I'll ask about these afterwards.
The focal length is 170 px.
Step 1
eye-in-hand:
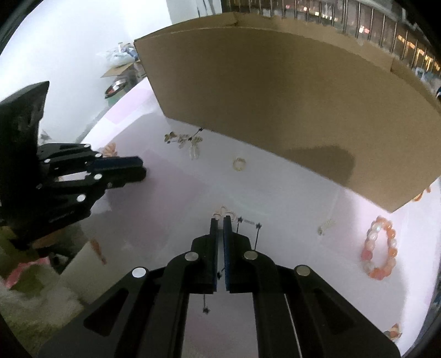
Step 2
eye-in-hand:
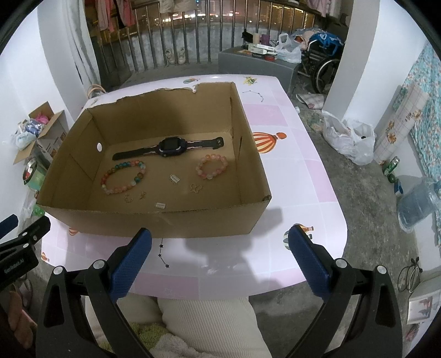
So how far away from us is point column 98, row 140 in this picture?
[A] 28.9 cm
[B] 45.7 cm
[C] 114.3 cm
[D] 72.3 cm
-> A
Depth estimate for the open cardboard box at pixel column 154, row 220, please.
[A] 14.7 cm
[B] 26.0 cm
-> A
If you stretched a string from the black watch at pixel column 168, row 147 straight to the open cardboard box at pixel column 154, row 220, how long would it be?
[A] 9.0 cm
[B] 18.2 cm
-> B
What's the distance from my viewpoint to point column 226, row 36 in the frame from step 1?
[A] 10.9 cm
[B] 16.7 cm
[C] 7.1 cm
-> C
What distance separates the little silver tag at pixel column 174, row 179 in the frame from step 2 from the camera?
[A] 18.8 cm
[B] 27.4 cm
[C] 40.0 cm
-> B
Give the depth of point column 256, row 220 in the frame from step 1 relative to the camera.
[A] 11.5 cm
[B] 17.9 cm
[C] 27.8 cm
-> A
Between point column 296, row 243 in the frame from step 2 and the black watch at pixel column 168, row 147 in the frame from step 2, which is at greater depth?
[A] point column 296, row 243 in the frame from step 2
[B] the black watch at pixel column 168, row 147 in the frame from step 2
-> B
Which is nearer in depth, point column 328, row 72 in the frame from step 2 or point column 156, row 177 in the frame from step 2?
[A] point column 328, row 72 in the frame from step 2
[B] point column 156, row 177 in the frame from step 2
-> B
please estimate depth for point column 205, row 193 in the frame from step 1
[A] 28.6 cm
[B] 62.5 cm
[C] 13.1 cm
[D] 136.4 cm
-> C
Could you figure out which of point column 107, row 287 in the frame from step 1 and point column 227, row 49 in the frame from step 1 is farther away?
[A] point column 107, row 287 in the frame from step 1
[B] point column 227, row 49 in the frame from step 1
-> A
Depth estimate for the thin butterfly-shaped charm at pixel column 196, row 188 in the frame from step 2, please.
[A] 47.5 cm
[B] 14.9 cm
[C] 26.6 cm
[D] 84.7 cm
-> C
